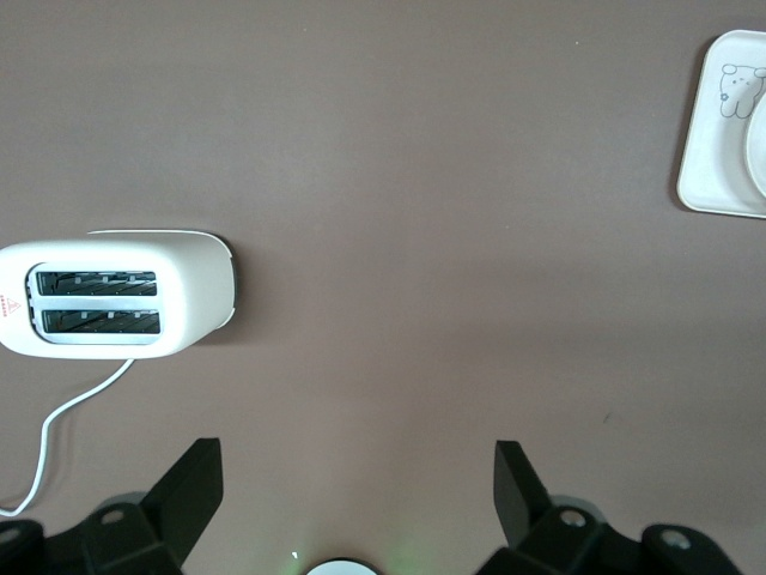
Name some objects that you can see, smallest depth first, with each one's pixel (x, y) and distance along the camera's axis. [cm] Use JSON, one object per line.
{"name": "white toaster", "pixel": [111, 294], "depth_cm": 50.3}
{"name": "white rectangular tray", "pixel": [715, 177], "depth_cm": 60.4}

